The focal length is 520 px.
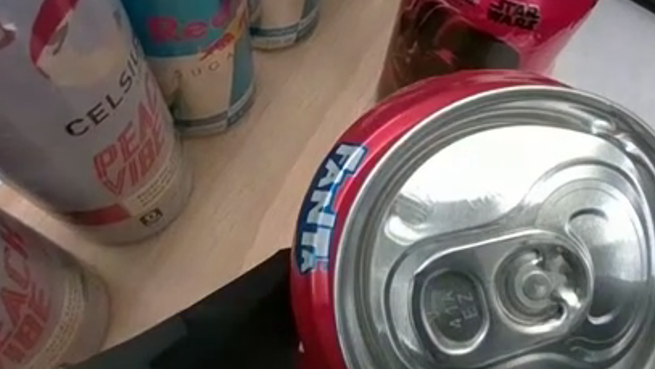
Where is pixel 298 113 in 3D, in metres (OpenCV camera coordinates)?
(-0.013, -0.034, 0.257)

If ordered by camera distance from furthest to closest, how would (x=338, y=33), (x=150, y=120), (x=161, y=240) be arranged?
(x=338, y=33) > (x=161, y=240) > (x=150, y=120)

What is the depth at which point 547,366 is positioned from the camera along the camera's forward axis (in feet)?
0.229

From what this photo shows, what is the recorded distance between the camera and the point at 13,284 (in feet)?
0.472

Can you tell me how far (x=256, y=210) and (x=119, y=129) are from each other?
9.2 cm

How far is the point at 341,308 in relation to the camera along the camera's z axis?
0.071m

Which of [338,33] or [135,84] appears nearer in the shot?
[135,84]

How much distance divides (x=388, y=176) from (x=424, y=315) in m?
0.020

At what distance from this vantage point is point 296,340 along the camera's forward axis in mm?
100

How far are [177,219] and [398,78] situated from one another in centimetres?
11.2

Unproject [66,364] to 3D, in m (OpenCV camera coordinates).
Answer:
(-0.084, 0.059, 0.184)

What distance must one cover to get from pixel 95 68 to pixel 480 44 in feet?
0.362

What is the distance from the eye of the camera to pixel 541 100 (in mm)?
71

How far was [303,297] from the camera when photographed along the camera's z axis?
7.7 centimetres

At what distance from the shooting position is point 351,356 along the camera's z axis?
0.229 feet

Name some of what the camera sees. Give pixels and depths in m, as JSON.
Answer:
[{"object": "red Fanta can", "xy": [522, 289], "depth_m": 0.070}]

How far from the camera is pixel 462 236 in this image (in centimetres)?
7.1
